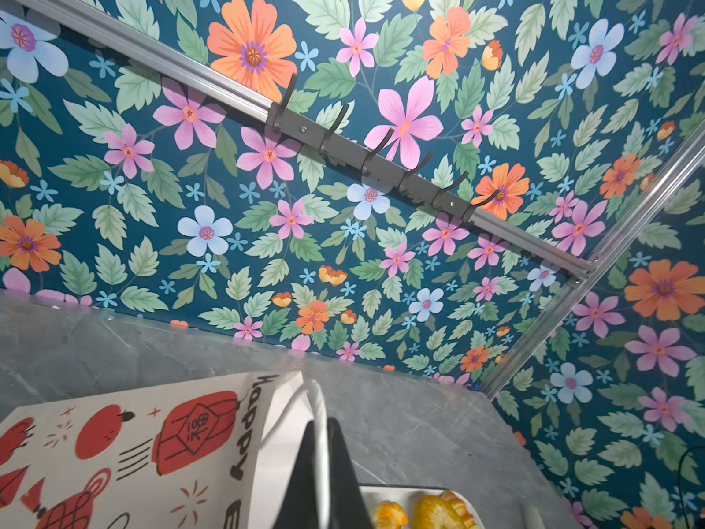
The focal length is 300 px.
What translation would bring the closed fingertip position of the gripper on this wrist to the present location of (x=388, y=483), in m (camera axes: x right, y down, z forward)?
(0.066, 0.279, 0.385)

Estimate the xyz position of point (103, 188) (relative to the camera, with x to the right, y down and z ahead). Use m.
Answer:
(-0.379, -0.108, 0.415)

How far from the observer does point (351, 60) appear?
437 mm

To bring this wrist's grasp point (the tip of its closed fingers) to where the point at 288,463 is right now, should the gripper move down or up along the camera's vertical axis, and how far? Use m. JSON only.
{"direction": "down", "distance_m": 0.057}

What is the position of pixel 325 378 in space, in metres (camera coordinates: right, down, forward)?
(-0.059, 0.220, 0.603)

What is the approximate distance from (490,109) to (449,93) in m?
0.084

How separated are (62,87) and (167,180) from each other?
0.154 m

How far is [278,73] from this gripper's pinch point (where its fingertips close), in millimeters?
459

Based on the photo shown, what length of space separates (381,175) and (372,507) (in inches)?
18.57

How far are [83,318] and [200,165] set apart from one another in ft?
0.990

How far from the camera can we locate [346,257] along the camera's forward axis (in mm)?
595

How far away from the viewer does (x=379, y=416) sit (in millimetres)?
591

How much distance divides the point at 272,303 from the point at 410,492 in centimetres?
38.7

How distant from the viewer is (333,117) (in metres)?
0.469

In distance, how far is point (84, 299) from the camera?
1.547 feet

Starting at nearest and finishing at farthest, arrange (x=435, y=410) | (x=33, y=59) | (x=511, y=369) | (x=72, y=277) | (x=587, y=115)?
(x=33, y=59) → (x=72, y=277) → (x=587, y=115) → (x=435, y=410) → (x=511, y=369)

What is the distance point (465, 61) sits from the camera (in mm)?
481

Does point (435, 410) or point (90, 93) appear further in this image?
point (435, 410)

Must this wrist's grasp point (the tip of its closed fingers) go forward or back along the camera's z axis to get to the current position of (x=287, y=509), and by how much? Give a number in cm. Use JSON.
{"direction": "back", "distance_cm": 3.1}

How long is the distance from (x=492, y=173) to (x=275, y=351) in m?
0.539

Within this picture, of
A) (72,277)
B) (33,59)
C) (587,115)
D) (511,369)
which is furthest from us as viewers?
(511,369)

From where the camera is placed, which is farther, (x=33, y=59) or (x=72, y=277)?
(x=72, y=277)

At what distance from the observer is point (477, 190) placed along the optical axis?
0.602 m

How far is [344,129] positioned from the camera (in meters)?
0.482

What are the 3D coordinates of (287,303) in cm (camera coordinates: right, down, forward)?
(-13.8, 7.5, 59.8)

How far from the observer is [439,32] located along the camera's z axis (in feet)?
1.485
